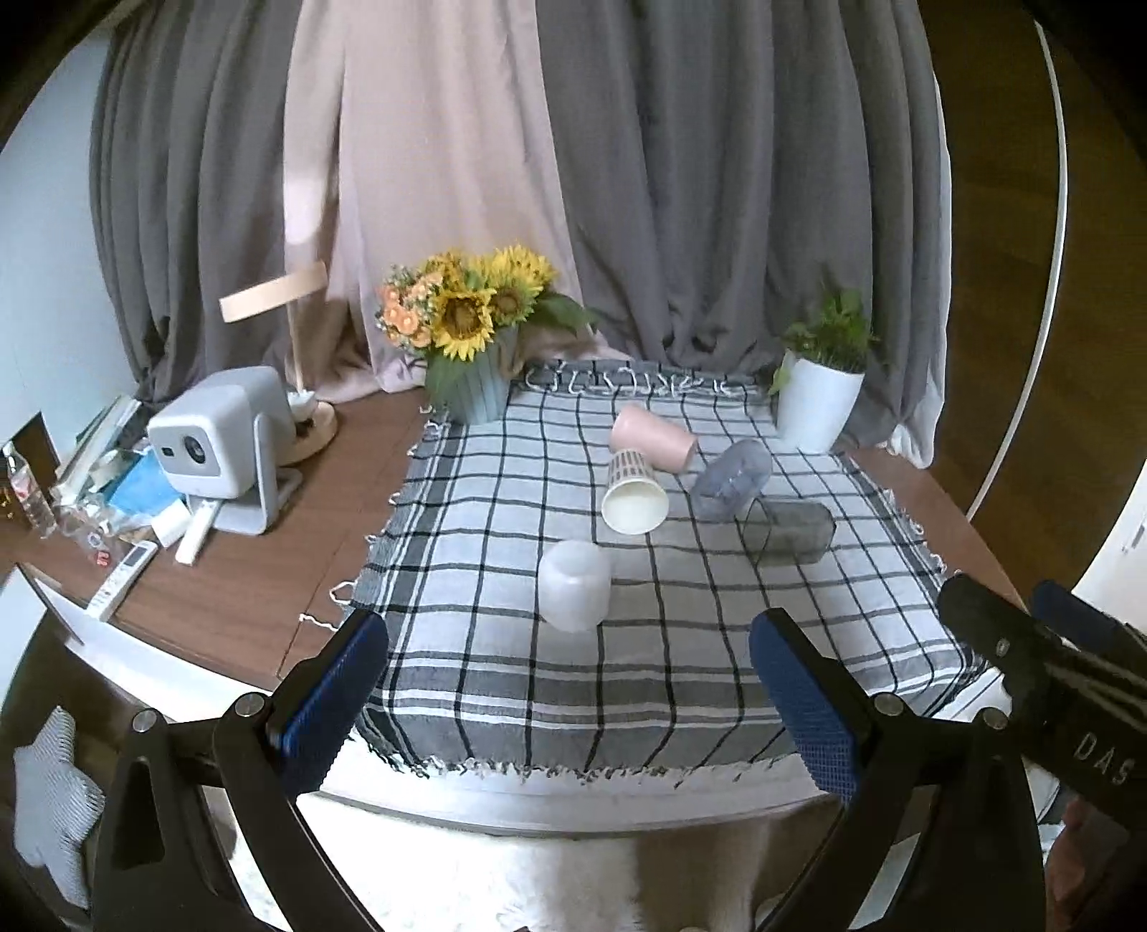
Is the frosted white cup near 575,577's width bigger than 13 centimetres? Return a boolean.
False
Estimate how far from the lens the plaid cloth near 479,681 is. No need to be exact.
34 centimetres
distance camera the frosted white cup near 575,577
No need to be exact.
36 centimetres
